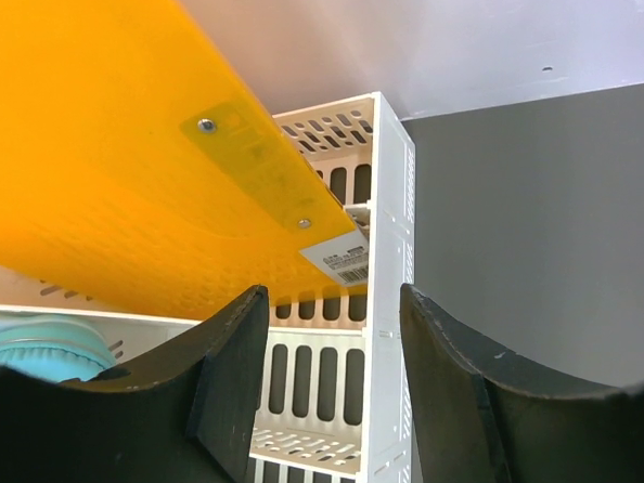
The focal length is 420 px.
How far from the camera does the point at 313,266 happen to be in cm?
29.7

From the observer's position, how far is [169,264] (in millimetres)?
327

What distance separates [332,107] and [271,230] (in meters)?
0.110

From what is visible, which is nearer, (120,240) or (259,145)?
(259,145)

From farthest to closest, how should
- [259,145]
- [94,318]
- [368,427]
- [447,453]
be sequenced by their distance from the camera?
[94,318] → [368,427] → [259,145] → [447,453]

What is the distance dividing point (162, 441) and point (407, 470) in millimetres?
287

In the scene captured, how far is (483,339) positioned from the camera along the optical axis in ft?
0.308

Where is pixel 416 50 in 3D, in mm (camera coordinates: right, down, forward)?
(65, -131, 287)

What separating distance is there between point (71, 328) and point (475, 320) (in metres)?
0.281

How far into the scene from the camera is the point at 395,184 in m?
0.308

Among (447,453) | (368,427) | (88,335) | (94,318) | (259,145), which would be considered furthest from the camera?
(94,318)

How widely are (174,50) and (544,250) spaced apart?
10.51 inches

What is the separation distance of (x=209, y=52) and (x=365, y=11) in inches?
5.41

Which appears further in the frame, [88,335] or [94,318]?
[94,318]

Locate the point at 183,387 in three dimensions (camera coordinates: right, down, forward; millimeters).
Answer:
(-22, 24, 69)

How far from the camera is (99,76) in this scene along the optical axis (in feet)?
0.559

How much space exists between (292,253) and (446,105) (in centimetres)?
18.3

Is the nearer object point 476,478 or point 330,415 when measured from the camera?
point 476,478

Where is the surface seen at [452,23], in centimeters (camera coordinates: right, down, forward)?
(8.1, -13.6, 26.0)

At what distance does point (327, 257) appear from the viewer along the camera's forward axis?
0.283m

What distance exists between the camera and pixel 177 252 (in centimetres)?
31.0

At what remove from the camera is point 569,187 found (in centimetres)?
29.9

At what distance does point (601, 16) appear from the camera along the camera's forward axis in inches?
9.59
